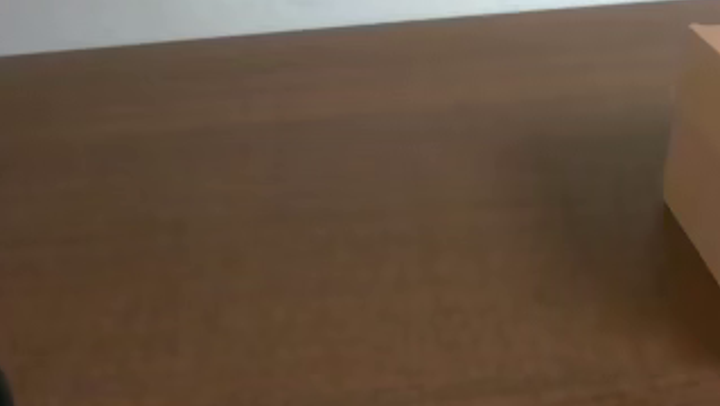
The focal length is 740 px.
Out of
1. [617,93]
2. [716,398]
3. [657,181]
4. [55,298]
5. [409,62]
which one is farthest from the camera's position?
[409,62]

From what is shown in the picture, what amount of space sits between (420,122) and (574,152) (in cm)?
10.1

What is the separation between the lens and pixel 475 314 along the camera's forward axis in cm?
34.1

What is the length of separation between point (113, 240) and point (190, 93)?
0.167 meters

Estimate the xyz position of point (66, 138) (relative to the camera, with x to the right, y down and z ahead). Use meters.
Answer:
(-0.201, -0.045, 0.504)

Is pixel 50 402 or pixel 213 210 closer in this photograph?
pixel 50 402

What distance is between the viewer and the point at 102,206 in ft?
1.431

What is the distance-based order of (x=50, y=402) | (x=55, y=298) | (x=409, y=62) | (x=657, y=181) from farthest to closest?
1. (x=409, y=62)
2. (x=657, y=181)
3. (x=55, y=298)
4. (x=50, y=402)

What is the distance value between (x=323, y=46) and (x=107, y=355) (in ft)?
1.067

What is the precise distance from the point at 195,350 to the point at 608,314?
0.613 ft

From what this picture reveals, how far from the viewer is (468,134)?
1.523ft

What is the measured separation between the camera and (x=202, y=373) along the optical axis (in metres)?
0.328

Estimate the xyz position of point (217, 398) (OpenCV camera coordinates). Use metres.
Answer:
(-0.059, 0.081, 0.318)

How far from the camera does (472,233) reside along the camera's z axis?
386mm

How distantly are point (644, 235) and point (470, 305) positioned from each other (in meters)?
0.102

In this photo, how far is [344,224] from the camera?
0.401m

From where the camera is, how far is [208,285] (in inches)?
14.70

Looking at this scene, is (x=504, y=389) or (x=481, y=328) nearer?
(x=504, y=389)

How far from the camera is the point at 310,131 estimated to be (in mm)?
484

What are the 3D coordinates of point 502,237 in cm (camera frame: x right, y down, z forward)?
(7.4, 1.8, 38.1)

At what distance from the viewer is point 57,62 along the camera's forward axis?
612 millimetres

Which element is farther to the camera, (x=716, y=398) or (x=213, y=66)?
(x=213, y=66)

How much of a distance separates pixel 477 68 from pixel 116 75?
0.928 feet
